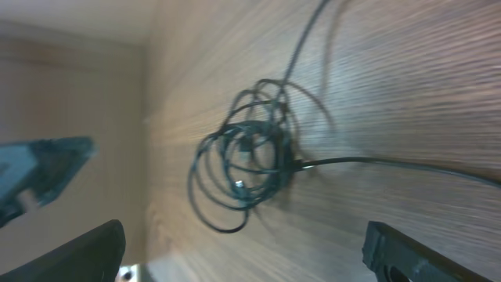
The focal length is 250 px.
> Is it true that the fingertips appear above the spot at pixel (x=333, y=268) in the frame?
Yes.
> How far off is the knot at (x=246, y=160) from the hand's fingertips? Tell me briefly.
About 220 millimeters from the knot at (x=246, y=160).
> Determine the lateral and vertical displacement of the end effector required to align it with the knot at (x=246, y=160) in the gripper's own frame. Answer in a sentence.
Go 3 millimeters left and 81 millimeters down.
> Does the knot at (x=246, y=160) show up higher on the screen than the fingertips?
Yes.
